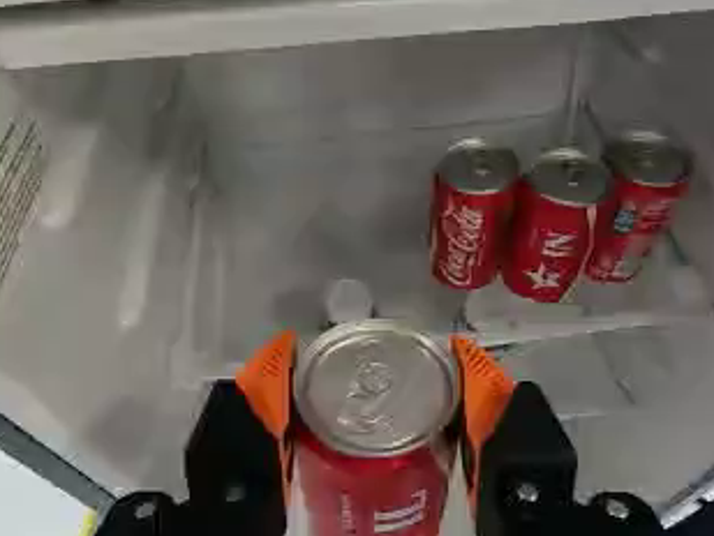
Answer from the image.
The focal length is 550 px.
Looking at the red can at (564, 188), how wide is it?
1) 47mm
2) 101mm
1
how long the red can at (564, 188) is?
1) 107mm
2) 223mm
1
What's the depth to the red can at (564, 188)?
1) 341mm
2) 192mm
1
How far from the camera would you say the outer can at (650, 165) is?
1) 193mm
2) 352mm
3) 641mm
2
